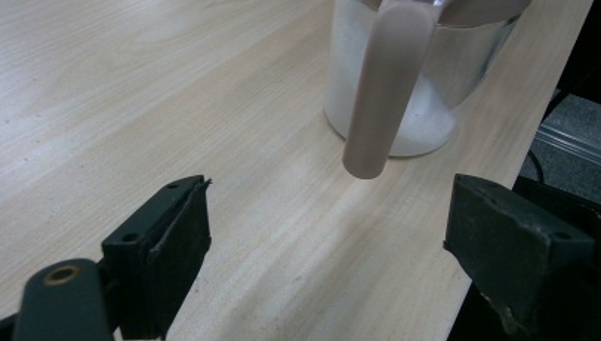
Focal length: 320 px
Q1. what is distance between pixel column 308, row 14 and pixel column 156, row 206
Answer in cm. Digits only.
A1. 24

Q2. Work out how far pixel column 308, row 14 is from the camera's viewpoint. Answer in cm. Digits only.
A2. 27

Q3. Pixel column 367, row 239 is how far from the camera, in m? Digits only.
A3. 0.15

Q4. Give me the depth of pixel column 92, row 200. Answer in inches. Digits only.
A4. 6

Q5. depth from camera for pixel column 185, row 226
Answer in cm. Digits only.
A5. 8

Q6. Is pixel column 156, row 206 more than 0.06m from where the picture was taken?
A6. Yes.

